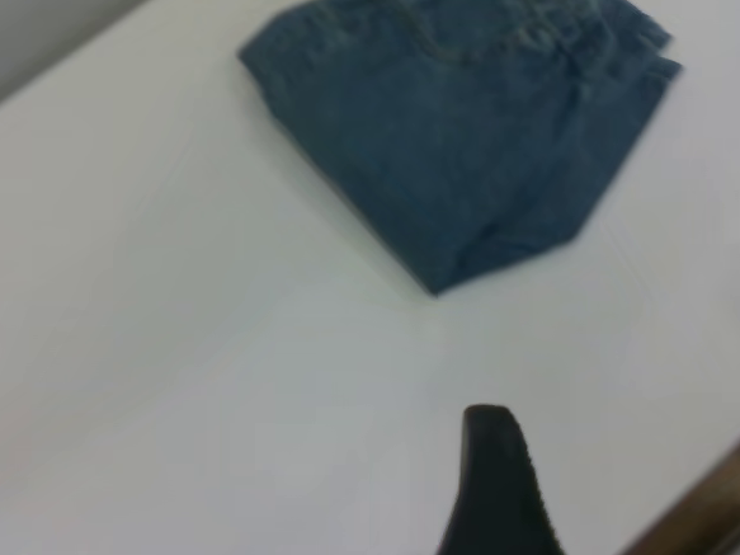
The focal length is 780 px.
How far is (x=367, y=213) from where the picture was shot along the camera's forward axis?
56.9cm

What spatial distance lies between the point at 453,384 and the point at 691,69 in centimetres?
30.9

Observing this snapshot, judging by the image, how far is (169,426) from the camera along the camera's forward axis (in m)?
0.547

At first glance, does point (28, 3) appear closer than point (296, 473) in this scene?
No

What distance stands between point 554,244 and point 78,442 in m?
0.365

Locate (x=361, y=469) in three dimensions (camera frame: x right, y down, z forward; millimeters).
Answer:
(-6, 131, 528)

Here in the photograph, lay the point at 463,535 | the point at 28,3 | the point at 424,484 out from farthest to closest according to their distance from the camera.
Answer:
1. the point at 28,3
2. the point at 424,484
3. the point at 463,535

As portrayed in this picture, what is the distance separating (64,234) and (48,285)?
4.2 cm

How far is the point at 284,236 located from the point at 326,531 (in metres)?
0.215

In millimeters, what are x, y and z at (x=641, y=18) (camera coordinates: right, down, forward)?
(206, -197, 601)

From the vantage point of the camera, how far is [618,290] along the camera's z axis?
0.558 m

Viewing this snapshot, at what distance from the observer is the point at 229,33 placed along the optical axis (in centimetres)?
65.1

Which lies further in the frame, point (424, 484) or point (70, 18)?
point (70, 18)

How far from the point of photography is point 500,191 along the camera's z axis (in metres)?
0.559

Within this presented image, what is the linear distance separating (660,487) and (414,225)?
242 millimetres

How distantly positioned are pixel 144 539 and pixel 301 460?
4.60 inches

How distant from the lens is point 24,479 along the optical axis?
1.783 ft

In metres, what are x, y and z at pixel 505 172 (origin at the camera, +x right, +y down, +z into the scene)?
(0.098, -0.076, 0.562)

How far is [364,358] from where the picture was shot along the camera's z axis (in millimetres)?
552

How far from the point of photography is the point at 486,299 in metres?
0.560

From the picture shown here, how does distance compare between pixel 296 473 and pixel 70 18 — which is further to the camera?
pixel 70 18

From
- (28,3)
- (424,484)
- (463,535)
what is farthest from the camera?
(28,3)

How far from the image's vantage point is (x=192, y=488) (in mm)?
532
